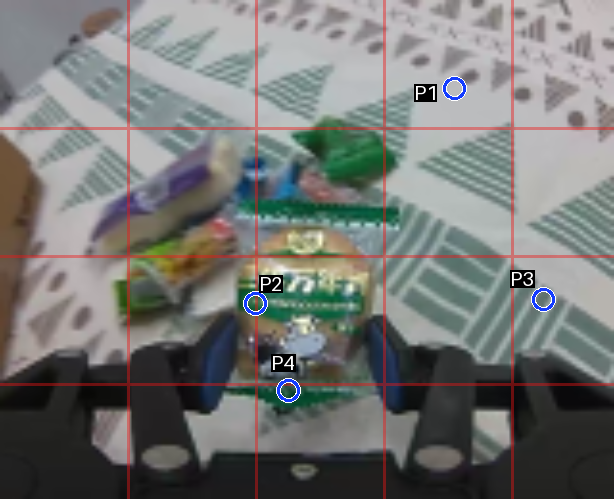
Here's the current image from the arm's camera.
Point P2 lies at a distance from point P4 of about 1.1 in.
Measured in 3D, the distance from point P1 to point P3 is 7.3 in.
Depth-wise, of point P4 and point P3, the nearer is point P4.
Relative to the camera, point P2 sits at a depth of 5.5 in.
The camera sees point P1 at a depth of 13.1 in.
